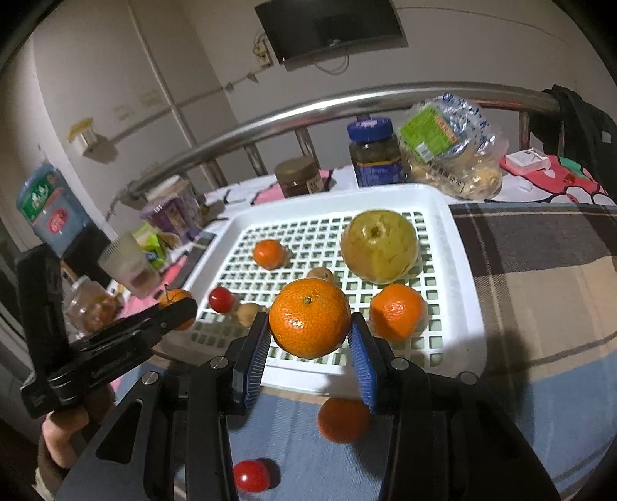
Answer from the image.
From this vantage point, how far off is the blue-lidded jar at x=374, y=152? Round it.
28 cm.

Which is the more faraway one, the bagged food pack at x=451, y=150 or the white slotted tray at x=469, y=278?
The bagged food pack.

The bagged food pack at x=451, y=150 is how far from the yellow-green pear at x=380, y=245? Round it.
21 cm.

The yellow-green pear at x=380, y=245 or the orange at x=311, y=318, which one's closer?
The orange.

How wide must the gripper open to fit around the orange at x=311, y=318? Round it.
4 cm.

